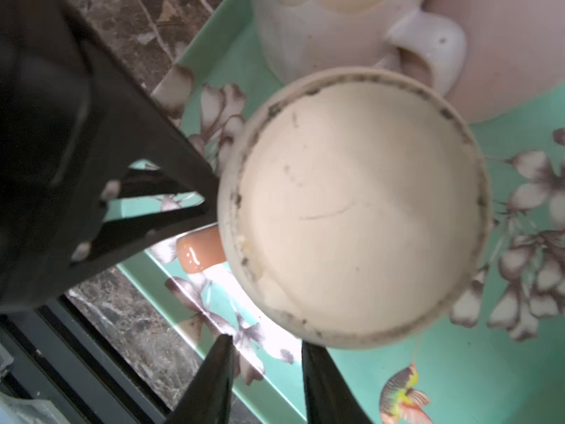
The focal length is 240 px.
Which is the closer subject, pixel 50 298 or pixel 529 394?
pixel 50 298

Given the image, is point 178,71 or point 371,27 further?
point 178,71

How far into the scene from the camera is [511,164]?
0.508 ft

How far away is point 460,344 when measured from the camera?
157 mm

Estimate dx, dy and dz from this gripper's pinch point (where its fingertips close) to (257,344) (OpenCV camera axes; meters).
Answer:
(-0.012, 0.034, 0.067)

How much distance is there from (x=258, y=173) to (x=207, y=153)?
0.11 metres

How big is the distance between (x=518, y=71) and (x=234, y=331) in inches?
7.70

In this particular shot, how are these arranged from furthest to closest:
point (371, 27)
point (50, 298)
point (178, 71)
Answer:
point (178, 71) > point (371, 27) > point (50, 298)

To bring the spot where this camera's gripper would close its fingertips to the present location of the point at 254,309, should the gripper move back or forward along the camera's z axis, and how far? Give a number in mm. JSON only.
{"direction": "forward", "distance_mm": 66}

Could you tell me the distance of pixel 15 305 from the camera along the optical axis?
0.06 meters

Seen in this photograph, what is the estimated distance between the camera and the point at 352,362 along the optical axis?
15.9 cm

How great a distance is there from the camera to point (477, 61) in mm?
108

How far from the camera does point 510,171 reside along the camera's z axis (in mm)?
155

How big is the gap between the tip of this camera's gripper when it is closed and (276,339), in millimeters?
73

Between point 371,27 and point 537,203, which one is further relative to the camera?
point 537,203

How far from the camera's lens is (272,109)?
64 millimetres

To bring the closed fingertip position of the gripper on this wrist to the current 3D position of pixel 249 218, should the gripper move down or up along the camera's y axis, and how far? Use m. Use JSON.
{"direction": "up", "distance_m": 0.048}

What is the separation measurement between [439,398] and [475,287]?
0.07 meters

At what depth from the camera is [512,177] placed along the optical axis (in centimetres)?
15.5

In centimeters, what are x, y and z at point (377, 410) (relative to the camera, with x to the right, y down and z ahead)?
(6.1, 12.0, 16.0)

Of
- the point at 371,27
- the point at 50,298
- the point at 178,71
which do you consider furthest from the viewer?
the point at 178,71

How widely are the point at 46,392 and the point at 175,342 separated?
0.368 ft

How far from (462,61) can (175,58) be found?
6.77 inches

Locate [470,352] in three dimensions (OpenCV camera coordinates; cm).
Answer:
(11.7, 8.2, 15.7)

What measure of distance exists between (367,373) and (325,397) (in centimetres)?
11.7

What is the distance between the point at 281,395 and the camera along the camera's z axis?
0.16 meters

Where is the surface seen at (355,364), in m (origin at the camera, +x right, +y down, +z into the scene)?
(0.047, 0.093, 0.159)
